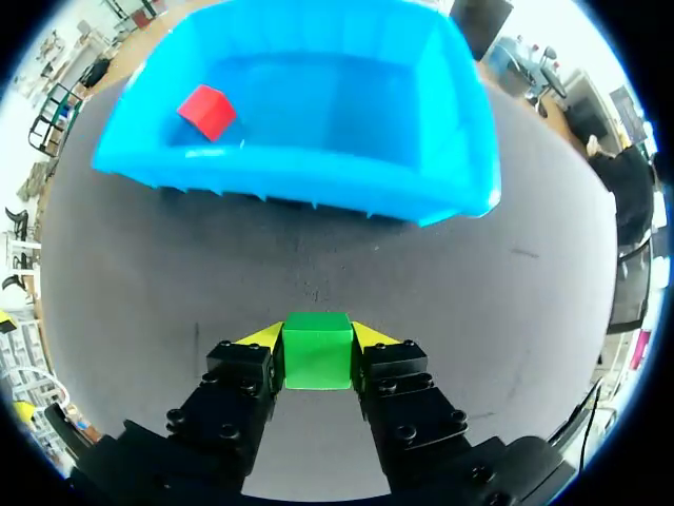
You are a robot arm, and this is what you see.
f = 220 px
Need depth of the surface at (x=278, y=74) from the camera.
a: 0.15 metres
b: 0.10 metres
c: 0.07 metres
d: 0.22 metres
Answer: a
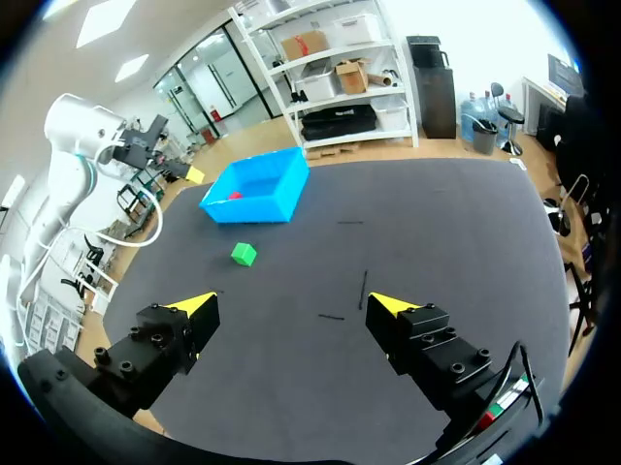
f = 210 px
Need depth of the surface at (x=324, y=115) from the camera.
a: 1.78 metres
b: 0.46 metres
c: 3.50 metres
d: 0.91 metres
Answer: a
